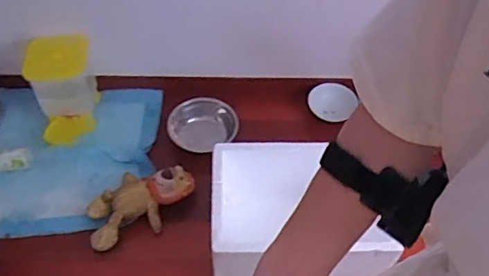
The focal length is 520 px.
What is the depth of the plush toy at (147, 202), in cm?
145.1
